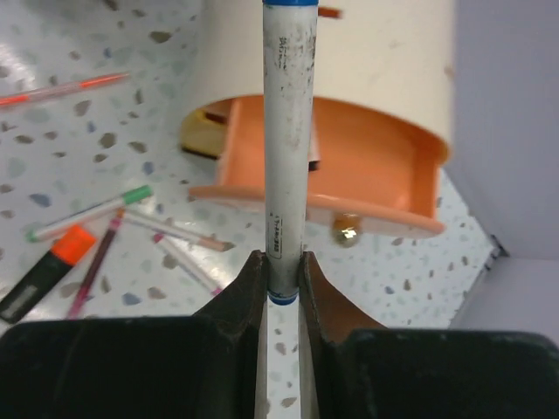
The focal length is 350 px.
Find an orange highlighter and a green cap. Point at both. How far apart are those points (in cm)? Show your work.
Orange highlighter: at (66, 252), depth ~ 33.5 cm
Green cap: at (134, 195), depth ~ 37.4 cm
Offset across the image ~ 7.7 cm
Depth offset = 37.4 - 33.5 = 3.9 cm
Distance = sqrt(offset across the image**2 + depth offset**2) = sqrt(7.7**2 + 3.9**2) = 8.6 cm
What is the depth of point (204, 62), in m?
0.245
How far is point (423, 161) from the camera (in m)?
0.310
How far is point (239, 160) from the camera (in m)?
0.238
